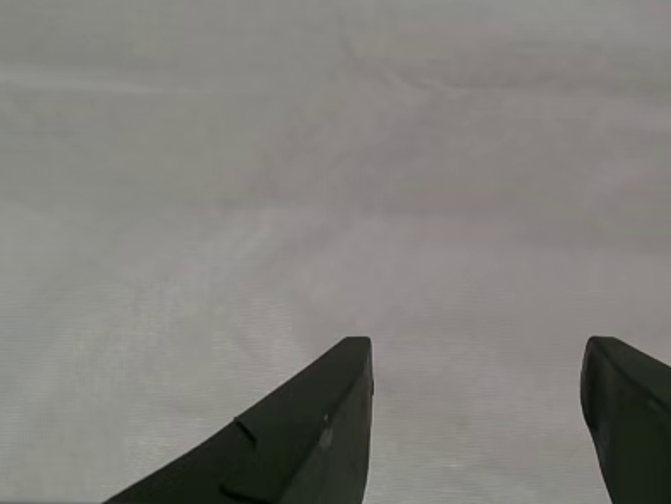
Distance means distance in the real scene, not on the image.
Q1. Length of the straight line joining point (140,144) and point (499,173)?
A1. 13.1 cm

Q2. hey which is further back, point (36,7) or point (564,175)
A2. point (36,7)

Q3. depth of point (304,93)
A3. 25.0 cm

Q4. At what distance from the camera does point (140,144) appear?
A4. 25.5 cm

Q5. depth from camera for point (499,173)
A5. 23.4 cm

